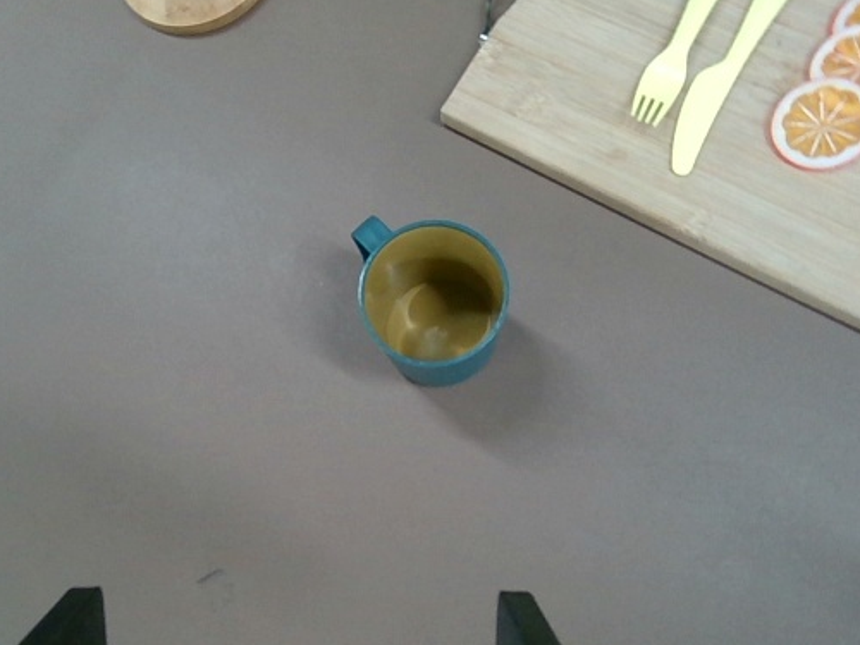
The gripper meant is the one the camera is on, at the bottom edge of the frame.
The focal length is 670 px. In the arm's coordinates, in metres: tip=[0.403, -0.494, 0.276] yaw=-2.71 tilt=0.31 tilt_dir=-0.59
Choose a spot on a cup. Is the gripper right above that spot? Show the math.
Cup: at (434, 279)
Going straight down, the gripper lands at: (401, 545)
Offset right in the image ≈ 0.029 m
Offset up in the image ≈ 0.177 m
Image right, in the arm's axes = (cos(yaw), sin(yaw)) = (cos(-2.71), sin(-2.71)) = (-0.908, -0.418)
Image up, in the arm's axes = (-sin(yaw), cos(yaw)) = (0.418, -0.908)
Move = offset right × image right + offset up × image up = 0.029 × (-0.908, -0.418) + 0.177 × (0.418, -0.908) = (0.048, -0.173) m
Target = tip + move = (0.403, -0.494) + (0.048, -0.173) = (0.451, -0.667) m
Distance to move = √(0.048² + (-0.173)²) = 0.180 m
Lined up (within 0.02 m)? 0.180 ≥ 0.02, so no
